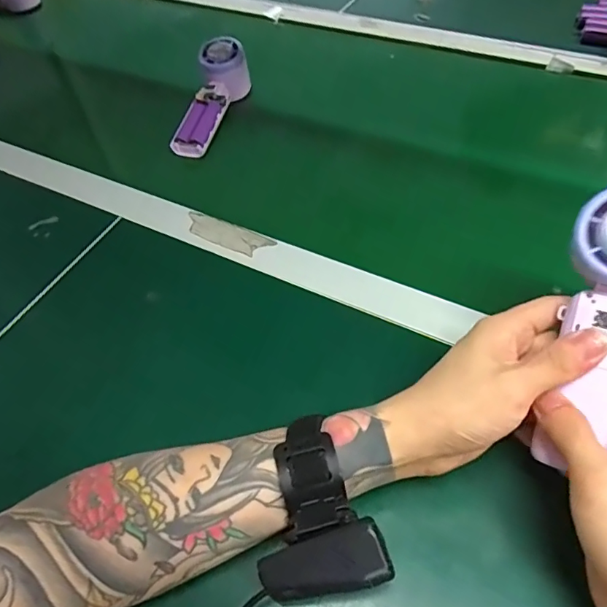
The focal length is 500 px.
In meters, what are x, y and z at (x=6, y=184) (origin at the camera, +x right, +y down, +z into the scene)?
(-0.459, -0.183, 0.779)

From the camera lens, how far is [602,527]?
0.805 ft

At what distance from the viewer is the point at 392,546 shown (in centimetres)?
31.5

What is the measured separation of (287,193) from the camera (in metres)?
0.837

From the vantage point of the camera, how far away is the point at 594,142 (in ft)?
2.876

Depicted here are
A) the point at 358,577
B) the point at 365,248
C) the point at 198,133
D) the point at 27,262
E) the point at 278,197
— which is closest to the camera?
the point at 358,577

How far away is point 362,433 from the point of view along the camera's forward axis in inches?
11.60

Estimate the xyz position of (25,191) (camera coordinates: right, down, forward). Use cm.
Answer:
(-43.9, -17.7, 79.7)

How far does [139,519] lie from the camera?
0.273 m

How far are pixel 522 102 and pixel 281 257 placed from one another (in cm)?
64.8

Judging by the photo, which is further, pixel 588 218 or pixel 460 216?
pixel 460 216

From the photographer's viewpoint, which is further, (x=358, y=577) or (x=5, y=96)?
(x=5, y=96)

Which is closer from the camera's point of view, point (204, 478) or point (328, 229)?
point (204, 478)

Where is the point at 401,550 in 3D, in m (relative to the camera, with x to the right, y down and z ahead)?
(0.061, 0.154, 0.315)

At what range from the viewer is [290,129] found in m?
0.797

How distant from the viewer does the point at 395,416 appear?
0.964 feet

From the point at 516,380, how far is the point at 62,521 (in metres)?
0.254

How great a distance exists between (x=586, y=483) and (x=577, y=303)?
0.339 feet

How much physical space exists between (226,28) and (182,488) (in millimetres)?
733

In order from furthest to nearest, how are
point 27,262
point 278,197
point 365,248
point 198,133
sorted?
1. point 365,248
2. point 278,197
3. point 27,262
4. point 198,133

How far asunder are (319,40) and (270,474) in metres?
0.671

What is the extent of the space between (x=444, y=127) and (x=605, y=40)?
0.309 metres

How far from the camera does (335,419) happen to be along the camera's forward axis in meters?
0.304
